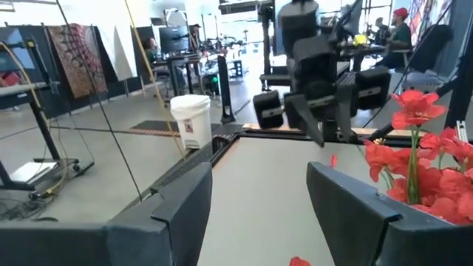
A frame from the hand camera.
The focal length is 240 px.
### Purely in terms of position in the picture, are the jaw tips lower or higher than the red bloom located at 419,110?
Lower

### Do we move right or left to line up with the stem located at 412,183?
Right

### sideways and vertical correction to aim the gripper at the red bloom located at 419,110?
Right 131 millimetres; up 10 millimetres

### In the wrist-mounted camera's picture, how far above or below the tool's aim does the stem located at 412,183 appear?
Down 48 millimetres

